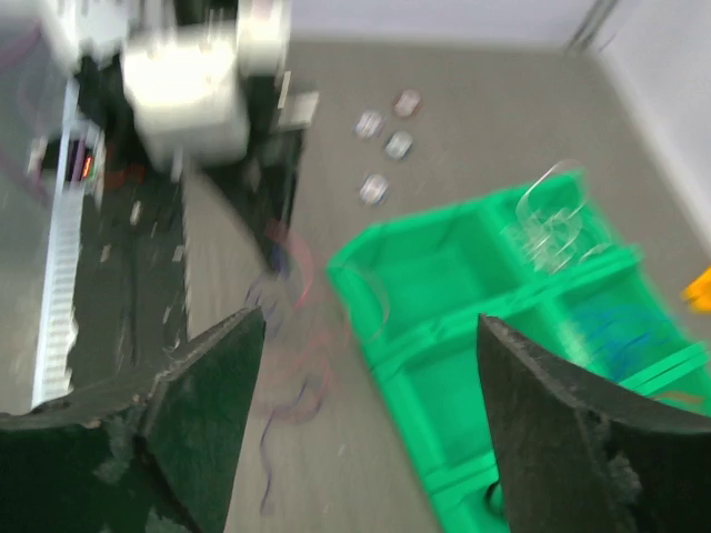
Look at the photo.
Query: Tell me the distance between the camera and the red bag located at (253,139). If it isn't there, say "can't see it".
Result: can't see it
Query: How far off is the tray located at (459,333) from whoever took this picture? If it isn't there, say "can't see it".
Result: 43.7 cm
Query: Is pixel (353,224) less than 30 cm from the camera?
Result: no
